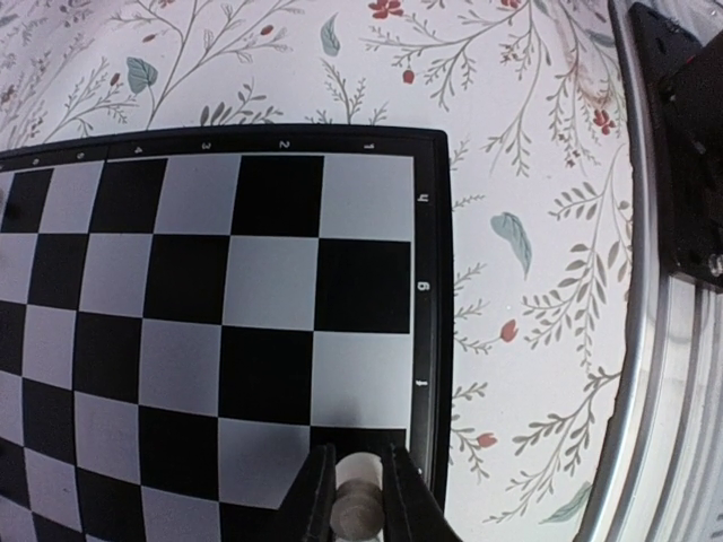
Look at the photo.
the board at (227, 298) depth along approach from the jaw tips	5 centimetres
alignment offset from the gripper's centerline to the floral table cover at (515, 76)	right 8 centimetres and up 10 centimetres
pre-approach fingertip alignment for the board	left 4 centimetres and up 2 centimetres
